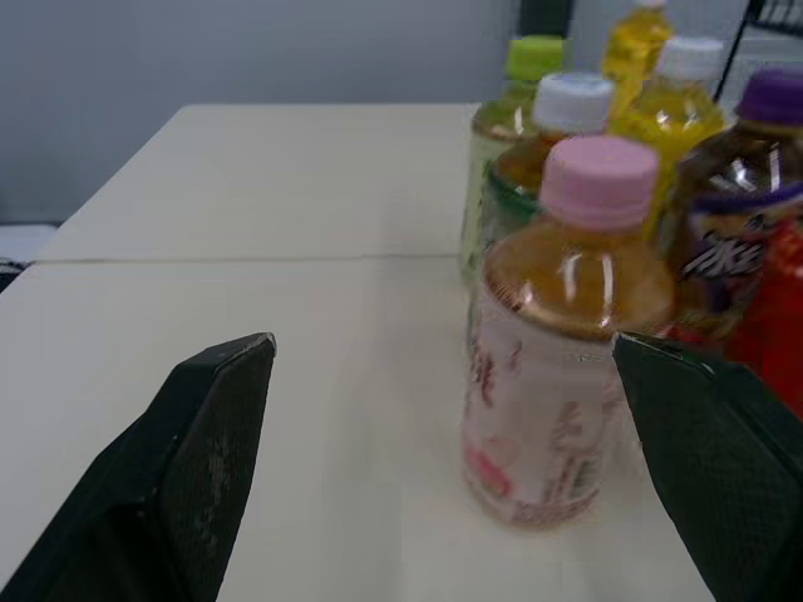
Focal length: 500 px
Would the purple-capped bottle seen at 740,182 need a longer hook than the pink cap seen at 597,184 to pull it in to the camera?
Answer:
Yes.
If the purple-capped bottle seen at 740,182 and the pink cap seen at 597,184 traded places, would the pink cap seen at 597,184 then be on the right or left of the purple-capped bottle seen at 740,182 in the photo?
Answer:
Right.
If the lens is focused on the purple-capped bottle seen at 740,182, should I tell the photographer to turn the focus farther or nearer to sharpen the pink cap seen at 597,184?
Answer:
Nearer.
Which direction should a lid resting on the purple-capped bottle seen at 740,182 be shifted in the image to cover the pink cap seen at 597,184 instead, right or left?
Answer:
Left.
